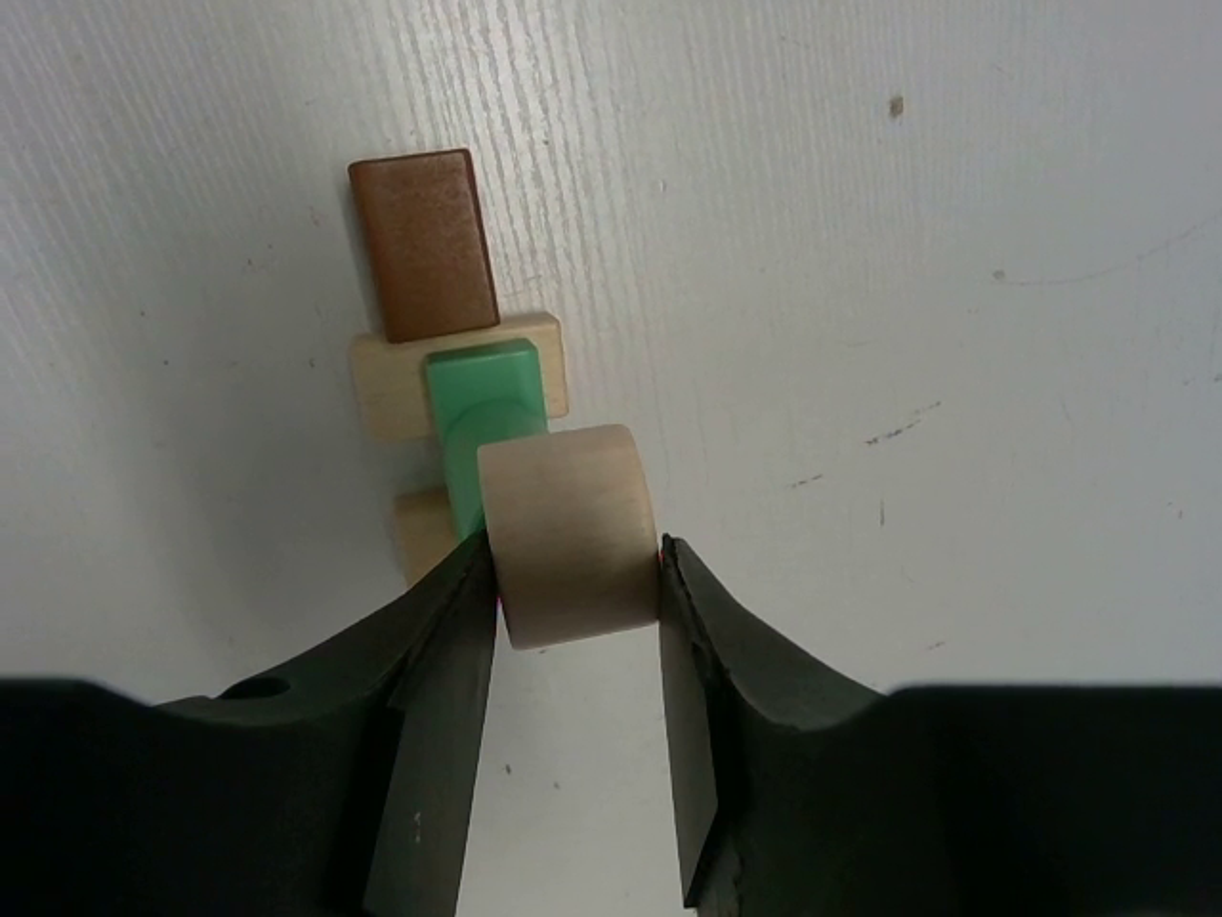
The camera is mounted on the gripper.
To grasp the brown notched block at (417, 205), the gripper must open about 0.028 m.
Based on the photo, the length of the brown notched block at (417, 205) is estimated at 0.044 m.
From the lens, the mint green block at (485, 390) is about 0.203 m away.
